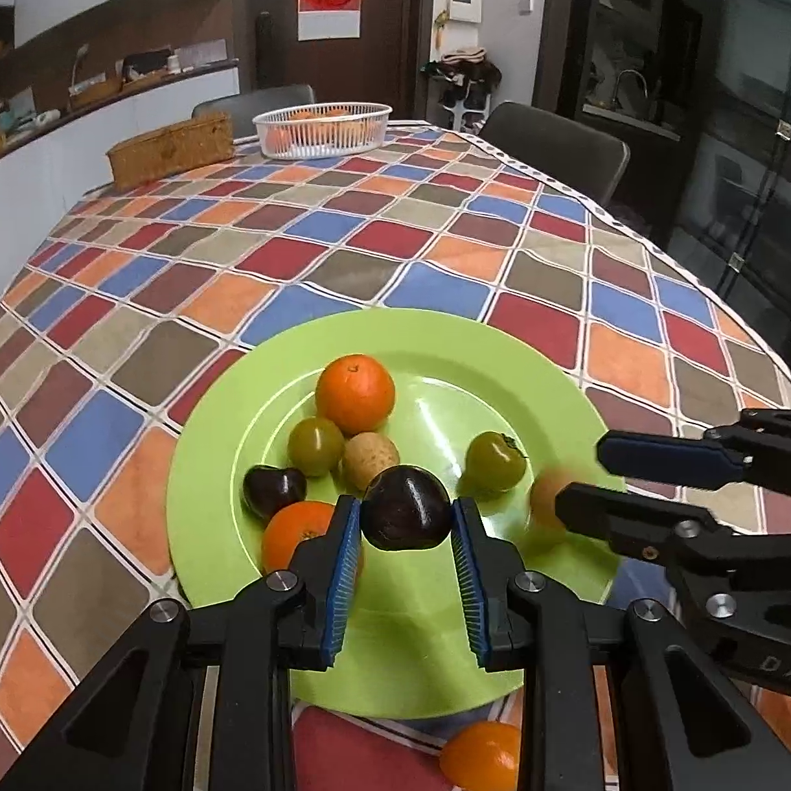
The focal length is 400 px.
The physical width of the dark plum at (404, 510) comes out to 27 mm.
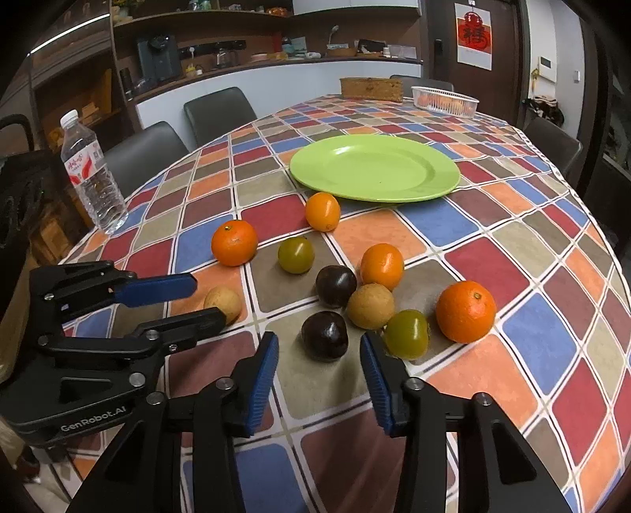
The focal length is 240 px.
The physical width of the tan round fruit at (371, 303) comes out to 28 mm.
